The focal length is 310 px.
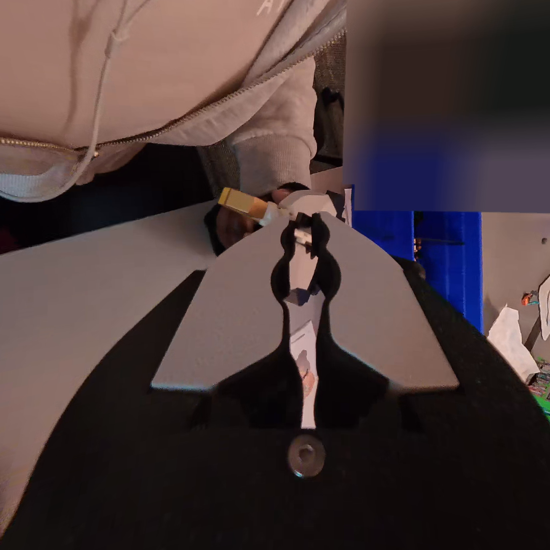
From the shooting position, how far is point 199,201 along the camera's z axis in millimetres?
454

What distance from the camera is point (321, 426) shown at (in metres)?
0.398

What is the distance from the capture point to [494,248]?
64.4cm

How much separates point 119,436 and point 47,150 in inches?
7.75

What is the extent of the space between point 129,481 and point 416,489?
4.3cm

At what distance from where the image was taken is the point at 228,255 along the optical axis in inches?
4.03

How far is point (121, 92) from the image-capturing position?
174 mm

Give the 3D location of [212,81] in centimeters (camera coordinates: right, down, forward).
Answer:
(-4.1, -13.3, 20.1)

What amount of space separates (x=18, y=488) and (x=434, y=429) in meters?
0.309

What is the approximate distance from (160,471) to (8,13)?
16.7 cm

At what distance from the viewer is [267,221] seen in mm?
143

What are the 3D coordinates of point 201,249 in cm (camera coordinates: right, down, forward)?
(-7.1, -2.9, 31.3)

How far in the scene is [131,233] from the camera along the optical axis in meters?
0.278

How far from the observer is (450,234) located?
0.480 meters

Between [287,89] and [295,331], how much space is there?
27.4 centimetres

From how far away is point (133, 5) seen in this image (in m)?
0.133

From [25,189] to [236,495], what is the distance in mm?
325

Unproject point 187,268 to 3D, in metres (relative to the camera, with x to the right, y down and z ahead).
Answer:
(-0.082, -0.010, 0.307)
